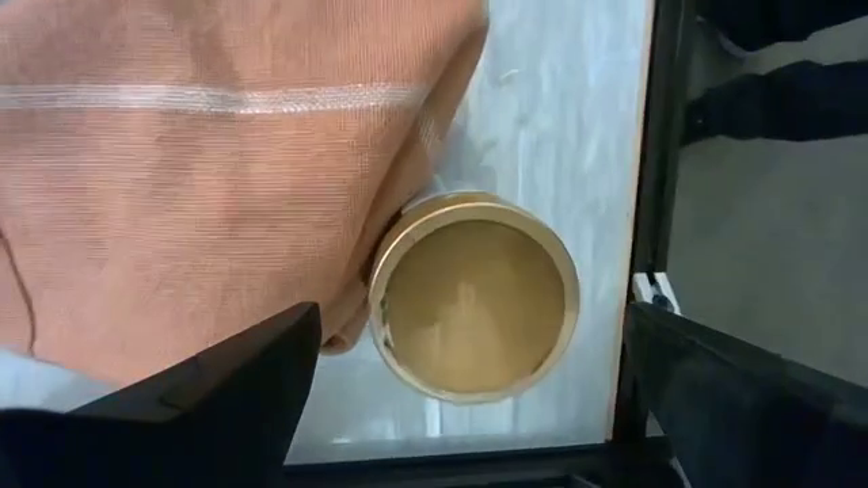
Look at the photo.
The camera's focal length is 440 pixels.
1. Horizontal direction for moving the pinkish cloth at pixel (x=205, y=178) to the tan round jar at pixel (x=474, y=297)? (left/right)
right
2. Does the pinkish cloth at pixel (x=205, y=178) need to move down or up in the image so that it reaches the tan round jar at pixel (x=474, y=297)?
down
